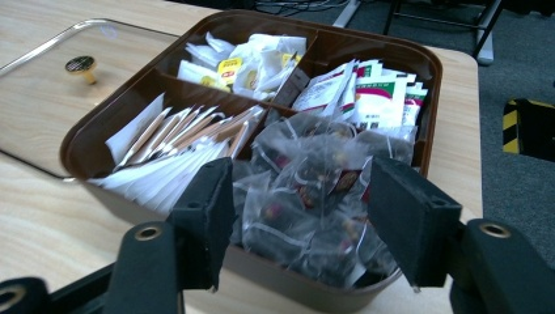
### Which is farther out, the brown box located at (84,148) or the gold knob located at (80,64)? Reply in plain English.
Farther: the gold knob

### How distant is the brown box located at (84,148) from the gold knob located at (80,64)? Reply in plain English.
About 169 mm apart.

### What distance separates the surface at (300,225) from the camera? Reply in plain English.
181 mm from the camera.

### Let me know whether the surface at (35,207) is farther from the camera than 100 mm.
Yep.

